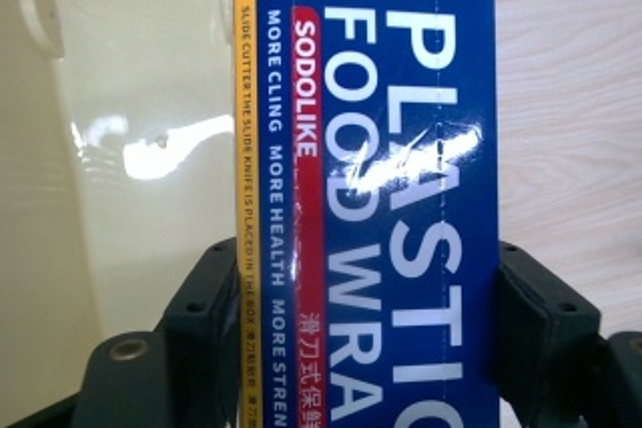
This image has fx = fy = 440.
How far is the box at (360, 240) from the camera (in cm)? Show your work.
Physical size ≈ 5.1 cm
Edge pixels: (239, 242), (495, 238)
Apparent size = √((495 - 239)² + (242 - 238)²) = 256 px
Depth = focal length · physical size / apparent size = 440 · 5.1 / 256 = 8.8 cm
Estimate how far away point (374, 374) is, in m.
0.085
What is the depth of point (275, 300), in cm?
8.4
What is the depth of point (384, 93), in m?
0.086
